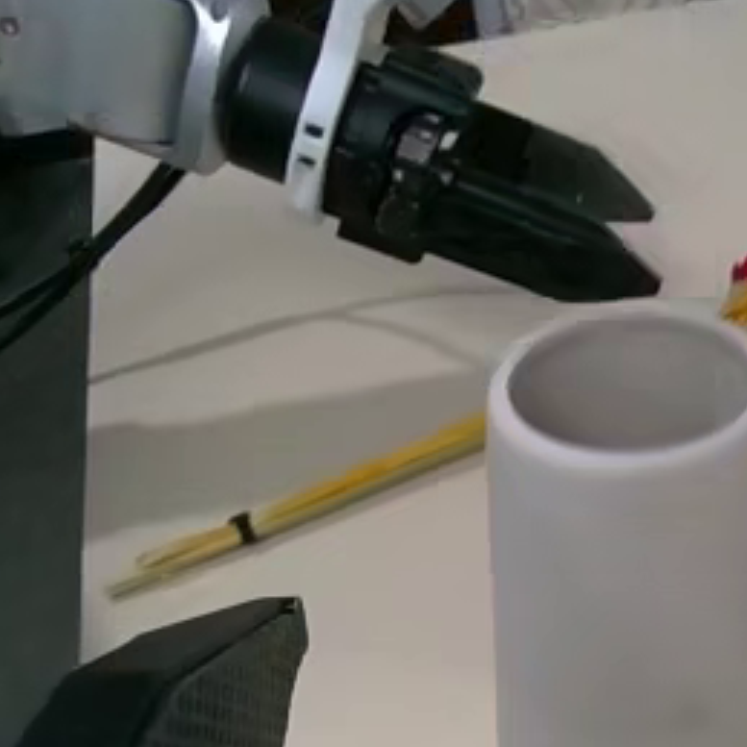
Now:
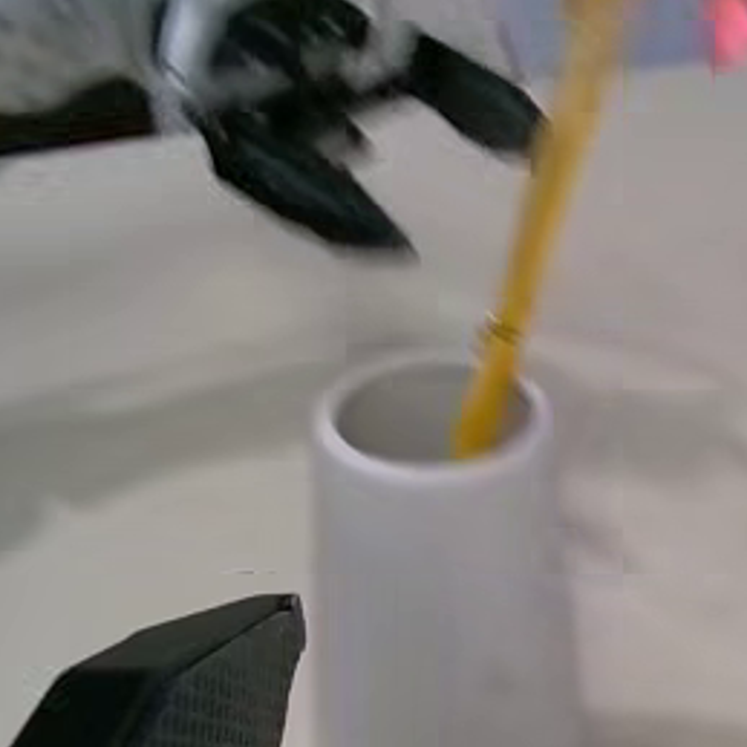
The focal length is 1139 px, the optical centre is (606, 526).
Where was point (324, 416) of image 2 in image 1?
[500, 387]
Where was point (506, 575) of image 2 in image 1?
[706, 583]
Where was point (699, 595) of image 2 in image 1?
out of view
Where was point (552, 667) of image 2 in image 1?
out of view
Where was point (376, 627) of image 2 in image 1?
[553, 630]
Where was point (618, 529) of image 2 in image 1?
out of view
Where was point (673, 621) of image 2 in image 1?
out of view
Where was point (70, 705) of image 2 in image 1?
on the gripper
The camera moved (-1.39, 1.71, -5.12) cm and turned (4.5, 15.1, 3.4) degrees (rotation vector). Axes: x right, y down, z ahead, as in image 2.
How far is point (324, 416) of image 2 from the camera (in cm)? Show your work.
Match in image 1: (500, 387)
Lens distortion: small
With the camera's turn undone = (500, 387) rotated by (-4.5, -15.1, -3.4) degrees = (178, 488)
Shift in x = 178 - 324 = -146 px
Pixels from centre = 178 - 606 = -428 px
Depth = (focal length · move right - pixels from centre · move ahead) / shift = (1139 · (-1.39) - (-428) · (-5.12)) / (-146) = (-1583.21 - 2191.36) / (-146) = -3774.57 / (-146) = 25.9 cm
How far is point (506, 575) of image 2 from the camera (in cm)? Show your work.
Match in image 1: (706, 583)
Lens distortion: small
With the camera's turn undone = (706, 583) rotated by (-4.5, -15.1, -3.4) degrees = (409, 678)
Shift in y = 678 - 575 = 103 px
Pixels from centre = 678 - 526 = 152 px
Depth = (focal length · move down - pixels from centre · move ahead) / shift = (1139 · 1.71 - 152 · (-5.12)) / 103 = (1947.69 - (-778.24)) / 103 = 2725.93 / 103 = 26.5 cm
